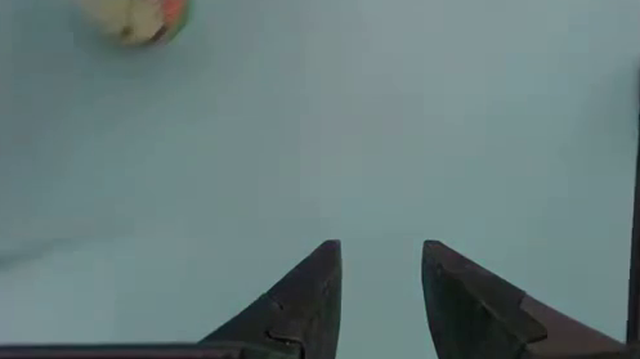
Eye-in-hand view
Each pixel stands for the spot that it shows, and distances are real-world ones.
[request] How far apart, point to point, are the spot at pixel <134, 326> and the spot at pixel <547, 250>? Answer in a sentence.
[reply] It comes to 26.4 centimeters.
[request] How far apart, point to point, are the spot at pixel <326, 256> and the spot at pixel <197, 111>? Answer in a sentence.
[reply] It comes to 20.5 centimeters.
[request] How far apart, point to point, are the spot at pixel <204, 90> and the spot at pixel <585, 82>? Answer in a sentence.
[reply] It comes to 25.7 centimeters.
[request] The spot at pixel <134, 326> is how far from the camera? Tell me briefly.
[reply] Estimated at 25.5 centimeters.
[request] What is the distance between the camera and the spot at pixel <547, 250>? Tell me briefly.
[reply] Somewhere near 26.2 centimeters.
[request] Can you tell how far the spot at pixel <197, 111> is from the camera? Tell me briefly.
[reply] 27.2 centimeters, roughly.
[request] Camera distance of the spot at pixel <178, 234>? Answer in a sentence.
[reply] The depth is 26.2 centimeters.
